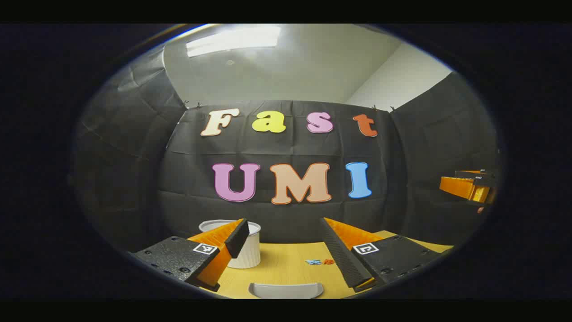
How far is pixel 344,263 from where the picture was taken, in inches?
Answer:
around 2.6 inches
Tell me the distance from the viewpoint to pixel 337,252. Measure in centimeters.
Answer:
around 8.4 centimeters
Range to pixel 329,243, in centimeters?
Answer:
around 10.4 centimeters
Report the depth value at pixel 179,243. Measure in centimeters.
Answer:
around 6.2 centimeters
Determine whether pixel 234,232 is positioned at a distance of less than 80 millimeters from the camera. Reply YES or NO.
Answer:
NO
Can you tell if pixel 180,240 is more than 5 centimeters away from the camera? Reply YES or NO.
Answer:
YES
